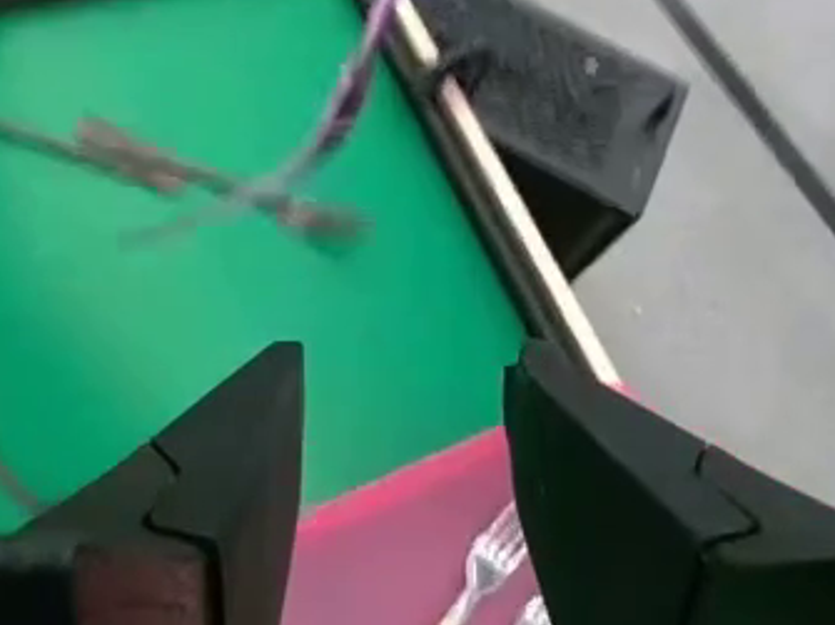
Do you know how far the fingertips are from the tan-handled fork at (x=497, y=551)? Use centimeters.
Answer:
38.1 centimeters
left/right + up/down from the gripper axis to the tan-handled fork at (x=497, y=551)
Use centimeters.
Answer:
right 8.3 centimeters, then down 26.3 centimeters
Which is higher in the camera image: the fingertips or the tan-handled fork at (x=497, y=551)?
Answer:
the fingertips
